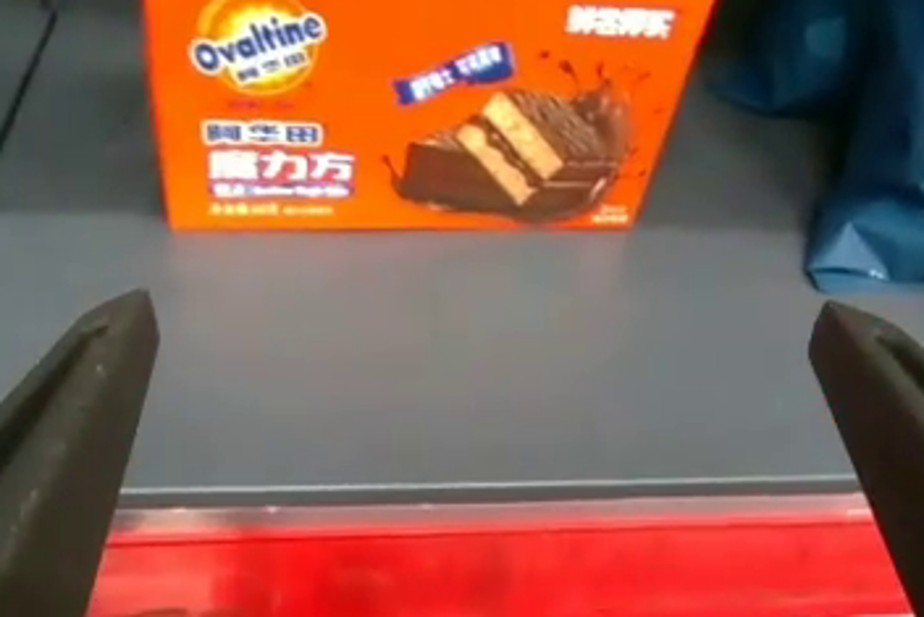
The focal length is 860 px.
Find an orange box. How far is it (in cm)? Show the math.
Pixel: (418, 69)
Opposite edges: (151, 60), (683, 81)
Apparent size = sqrt((683 - 151)^2 + (81 - 60)^2) = 532 px
True size ≈ 17.6 cm
Distance = focal length * true size / apparent size = 860 * 17.6 / 532 = 28.5 cm
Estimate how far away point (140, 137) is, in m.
0.349
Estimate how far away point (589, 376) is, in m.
0.284
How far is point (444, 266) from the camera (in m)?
0.314
